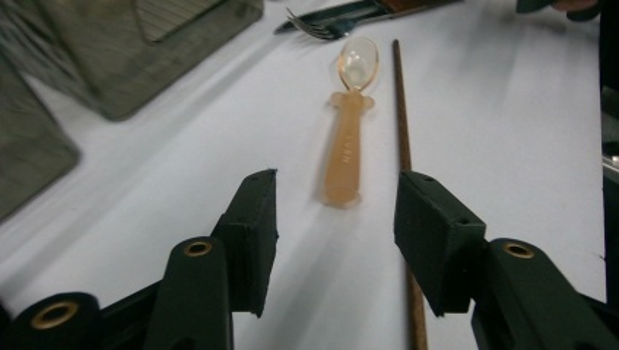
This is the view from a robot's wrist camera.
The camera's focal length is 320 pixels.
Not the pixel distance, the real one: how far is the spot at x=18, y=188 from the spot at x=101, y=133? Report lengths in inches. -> About 1.9 in, straight-line.
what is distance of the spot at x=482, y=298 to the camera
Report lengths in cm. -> It's roughly 7.0 cm from the lens.
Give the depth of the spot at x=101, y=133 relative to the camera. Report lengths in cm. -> Its depth is about 17.4 cm.
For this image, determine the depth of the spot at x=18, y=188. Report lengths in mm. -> Maybe 140 mm.
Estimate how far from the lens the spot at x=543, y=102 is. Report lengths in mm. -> It's roughly 236 mm from the lens.
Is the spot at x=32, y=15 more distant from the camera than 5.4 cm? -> yes
